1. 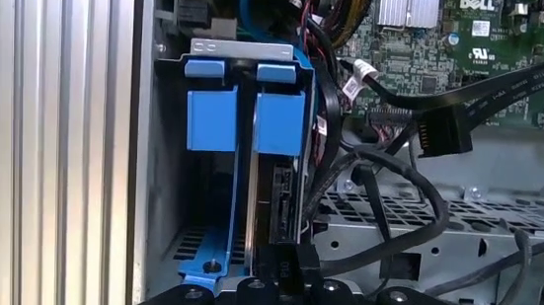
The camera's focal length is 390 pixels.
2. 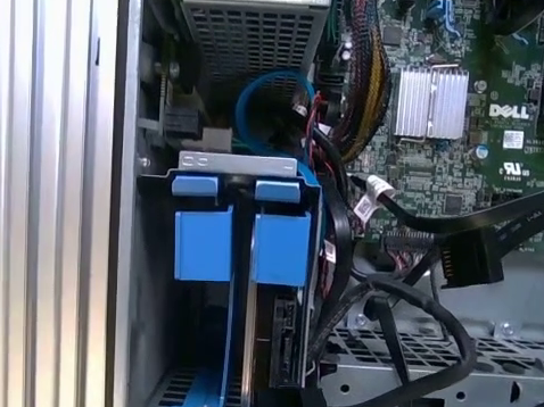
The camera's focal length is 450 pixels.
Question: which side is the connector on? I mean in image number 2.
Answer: right

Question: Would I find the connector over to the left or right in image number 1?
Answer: right

